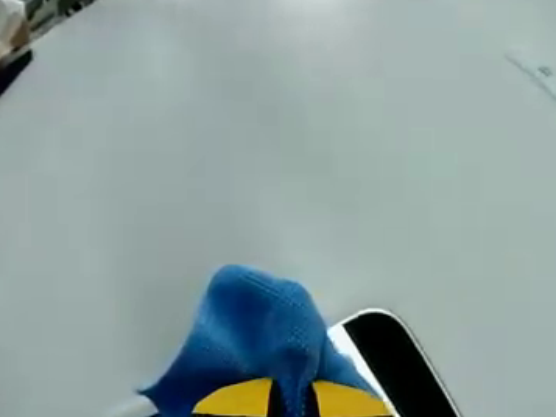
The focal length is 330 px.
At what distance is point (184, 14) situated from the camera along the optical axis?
0.30m

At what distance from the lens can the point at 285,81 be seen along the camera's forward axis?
218mm

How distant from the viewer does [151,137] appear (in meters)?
0.21

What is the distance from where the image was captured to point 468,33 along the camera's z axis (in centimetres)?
23.4

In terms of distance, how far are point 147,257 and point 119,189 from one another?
2.20 inches

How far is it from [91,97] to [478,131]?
1.008ft

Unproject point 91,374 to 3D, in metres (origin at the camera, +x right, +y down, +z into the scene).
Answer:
(-0.100, 0.086, 0.139)

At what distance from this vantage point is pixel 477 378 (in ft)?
0.38

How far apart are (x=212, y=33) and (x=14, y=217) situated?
0.23m

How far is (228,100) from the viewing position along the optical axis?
8.48 inches

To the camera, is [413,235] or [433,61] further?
[433,61]

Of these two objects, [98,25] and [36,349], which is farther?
[98,25]

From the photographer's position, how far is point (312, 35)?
0.24 metres

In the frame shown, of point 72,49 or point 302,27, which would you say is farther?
point 72,49

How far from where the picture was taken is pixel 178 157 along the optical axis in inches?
7.74

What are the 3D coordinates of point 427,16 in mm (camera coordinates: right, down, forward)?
(140, -185, 250)

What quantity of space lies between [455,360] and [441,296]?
0.103ft

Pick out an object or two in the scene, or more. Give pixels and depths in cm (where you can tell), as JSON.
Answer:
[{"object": "blue cloth", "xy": [251, 329], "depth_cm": 11.3}, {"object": "mirror", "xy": [415, 381]}]
